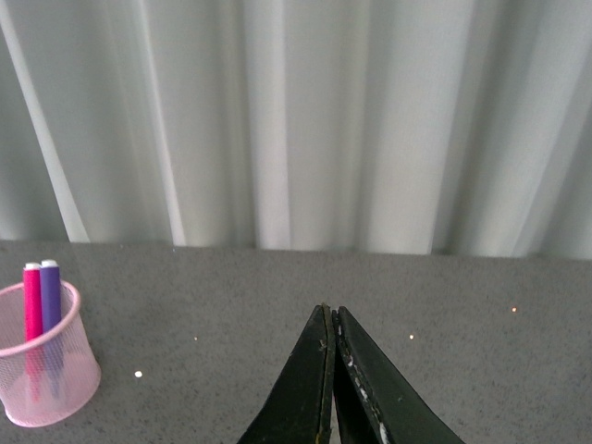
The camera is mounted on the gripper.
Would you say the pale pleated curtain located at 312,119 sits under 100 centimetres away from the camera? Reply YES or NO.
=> YES
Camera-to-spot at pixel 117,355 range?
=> 41.4 centimetres
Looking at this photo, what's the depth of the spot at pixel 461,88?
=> 46.2 centimetres
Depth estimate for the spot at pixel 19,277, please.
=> 52.9 centimetres
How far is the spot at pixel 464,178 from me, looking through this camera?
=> 57.6 centimetres
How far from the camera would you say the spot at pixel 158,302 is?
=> 49.2 centimetres
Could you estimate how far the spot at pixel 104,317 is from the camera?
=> 46.7 centimetres
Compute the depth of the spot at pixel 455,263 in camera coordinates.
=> 57.3 centimetres
